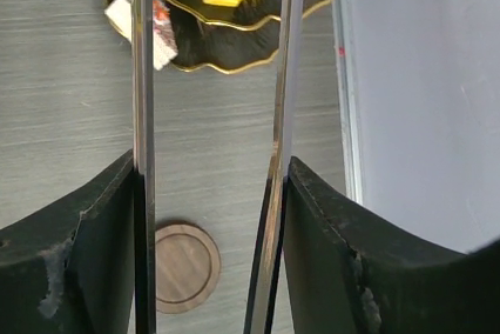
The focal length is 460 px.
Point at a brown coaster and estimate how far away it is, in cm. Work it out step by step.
Position in the image: (188, 259)
Endpoints: (188, 224), (188, 309)
Apparent span = 309 − 224 = 85 px
True span ≈ 8.6 cm
Depth = focal length × true span ÷ apparent span = 460 × 8.6 ÷ 85 = 46.5 cm
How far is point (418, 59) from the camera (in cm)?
47.2
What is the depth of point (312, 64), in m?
0.52
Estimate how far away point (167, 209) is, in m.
0.47
